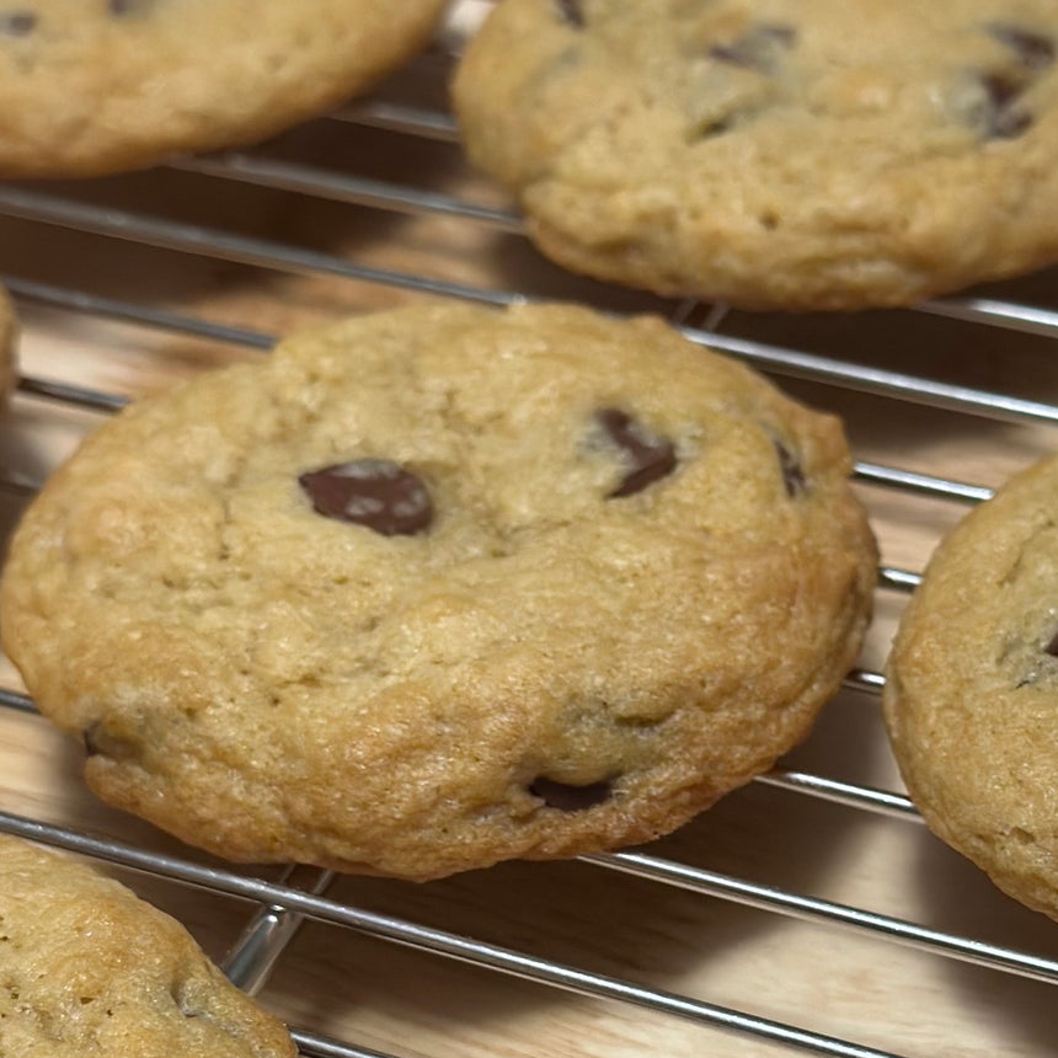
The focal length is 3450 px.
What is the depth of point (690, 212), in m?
0.309
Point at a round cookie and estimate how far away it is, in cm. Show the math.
Pixel: (441, 589)
Edge pixels: (6, 631), (874, 554)
Size in the image = sqrt((874 - 6)^2 + (631 - 554)^2) = 871 px
Real size ≈ 7.0 cm
Depth = focal length * real size / size in the image = 3450 * 7.0 / 871 = 27.7 cm
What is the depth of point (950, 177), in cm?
30.7
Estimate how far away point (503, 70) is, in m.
0.328
